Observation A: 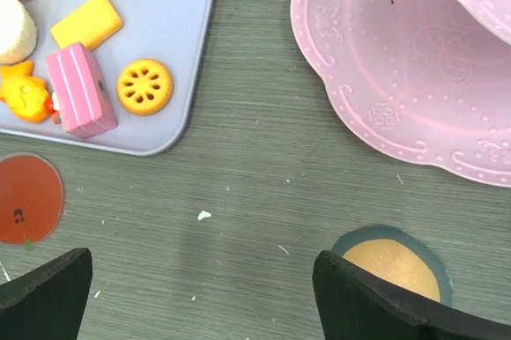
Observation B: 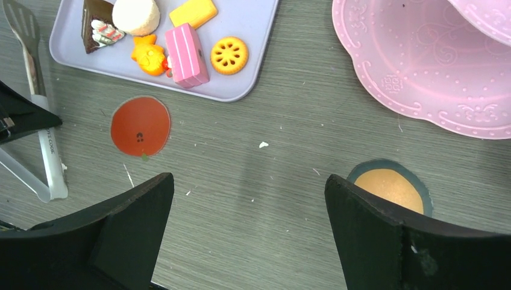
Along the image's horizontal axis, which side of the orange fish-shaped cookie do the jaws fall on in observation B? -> right
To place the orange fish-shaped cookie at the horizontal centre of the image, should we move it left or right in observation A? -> right
